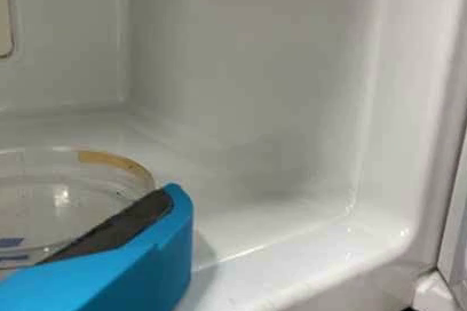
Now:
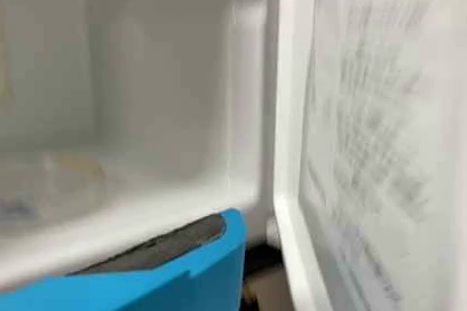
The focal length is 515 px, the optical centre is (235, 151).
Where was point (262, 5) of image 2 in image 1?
out of view
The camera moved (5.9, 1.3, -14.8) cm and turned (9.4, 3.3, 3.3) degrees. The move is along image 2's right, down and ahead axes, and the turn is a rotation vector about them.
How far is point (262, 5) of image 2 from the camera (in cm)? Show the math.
Same point in image 1: out of view, so can't triangulate
Depth ≈ 35.1 cm
